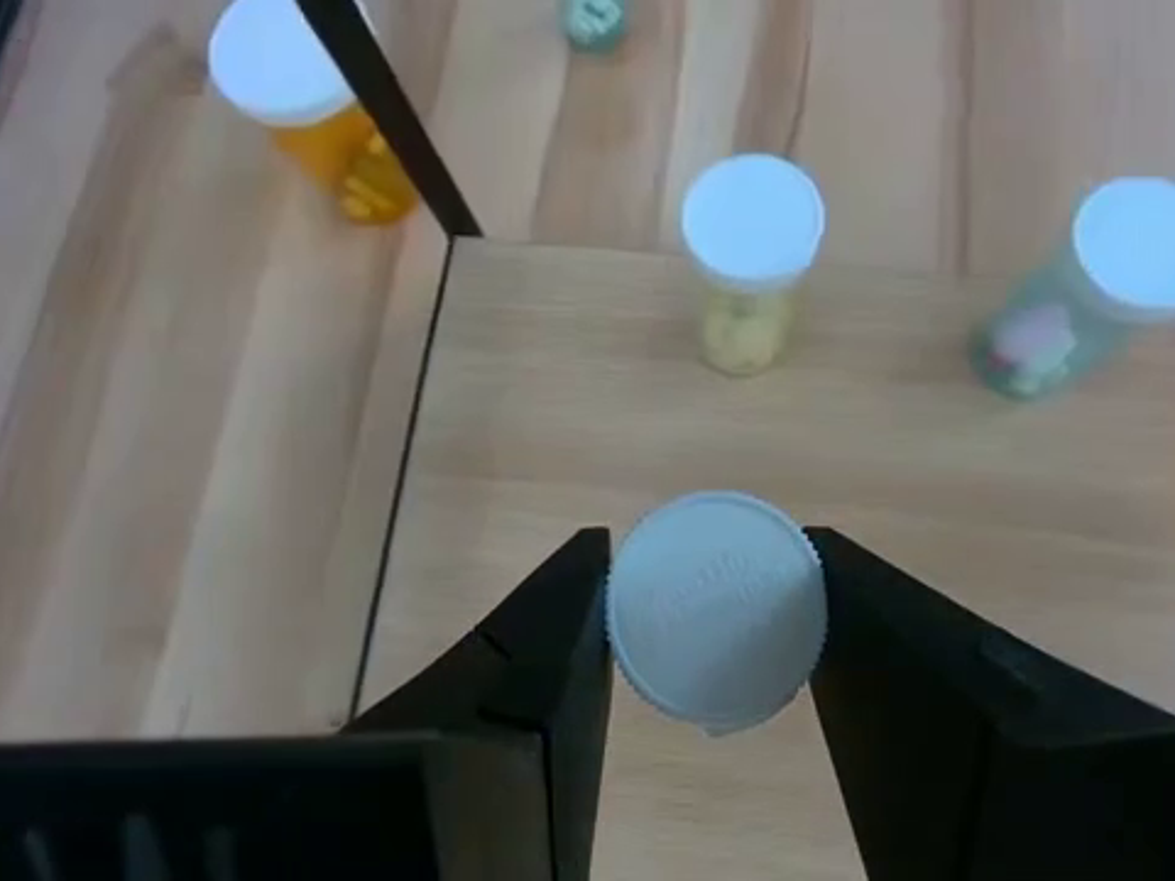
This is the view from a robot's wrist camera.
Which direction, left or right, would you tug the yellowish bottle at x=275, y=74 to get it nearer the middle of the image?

right

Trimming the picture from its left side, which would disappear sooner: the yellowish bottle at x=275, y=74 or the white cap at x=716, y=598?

the yellowish bottle

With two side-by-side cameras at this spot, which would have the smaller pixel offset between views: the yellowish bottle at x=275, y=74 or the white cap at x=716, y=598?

the yellowish bottle

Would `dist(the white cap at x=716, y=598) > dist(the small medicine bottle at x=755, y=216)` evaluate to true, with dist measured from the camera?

no

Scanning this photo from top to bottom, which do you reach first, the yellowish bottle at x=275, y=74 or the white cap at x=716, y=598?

the yellowish bottle

